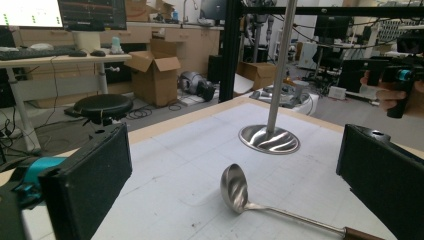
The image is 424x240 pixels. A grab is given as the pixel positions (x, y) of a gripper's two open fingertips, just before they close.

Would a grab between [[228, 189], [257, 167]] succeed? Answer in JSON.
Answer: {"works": false, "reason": "finger_hits_object"}

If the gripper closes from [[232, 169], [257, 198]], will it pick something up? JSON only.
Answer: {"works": false, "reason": "slips"}

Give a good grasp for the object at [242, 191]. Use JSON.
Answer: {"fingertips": [[218, 173], [250, 200]]}

